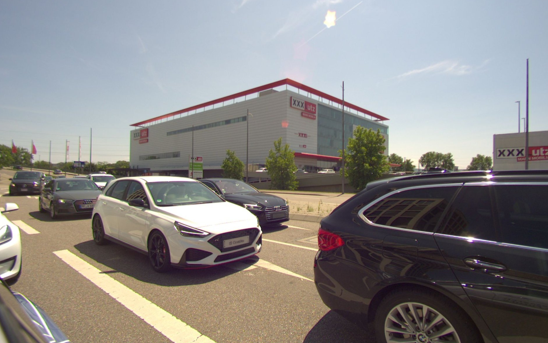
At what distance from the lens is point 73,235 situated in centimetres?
723

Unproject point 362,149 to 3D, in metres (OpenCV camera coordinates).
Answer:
(9.79, -2.31, 32.30)

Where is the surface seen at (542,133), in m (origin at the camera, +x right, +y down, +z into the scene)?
(25.48, -3.55, 27.94)

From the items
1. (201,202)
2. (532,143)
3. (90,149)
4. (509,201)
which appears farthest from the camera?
(90,149)

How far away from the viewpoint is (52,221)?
948cm

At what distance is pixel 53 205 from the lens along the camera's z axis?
9.73 metres

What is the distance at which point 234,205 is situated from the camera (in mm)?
5564

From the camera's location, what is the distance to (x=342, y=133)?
100 ft

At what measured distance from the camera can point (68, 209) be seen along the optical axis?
9.69m

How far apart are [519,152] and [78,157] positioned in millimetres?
86334

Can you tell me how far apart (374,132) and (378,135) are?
1386mm

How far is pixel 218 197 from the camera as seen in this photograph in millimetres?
5942

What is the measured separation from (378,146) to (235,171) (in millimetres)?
25903

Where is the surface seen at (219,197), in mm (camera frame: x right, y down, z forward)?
(-1111, 522, 5969)

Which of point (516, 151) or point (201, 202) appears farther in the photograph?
point (516, 151)

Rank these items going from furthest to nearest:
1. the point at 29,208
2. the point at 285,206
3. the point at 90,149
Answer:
the point at 90,149
the point at 29,208
the point at 285,206

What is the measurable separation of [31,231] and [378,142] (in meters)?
31.9

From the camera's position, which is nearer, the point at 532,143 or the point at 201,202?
the point at 201,202

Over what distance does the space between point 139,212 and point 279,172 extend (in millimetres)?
37326

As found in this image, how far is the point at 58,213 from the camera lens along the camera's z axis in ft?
31.8

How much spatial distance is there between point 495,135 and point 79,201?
1435 inches

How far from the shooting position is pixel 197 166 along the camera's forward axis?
185 feet

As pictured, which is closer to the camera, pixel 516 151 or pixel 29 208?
pixel 29 208
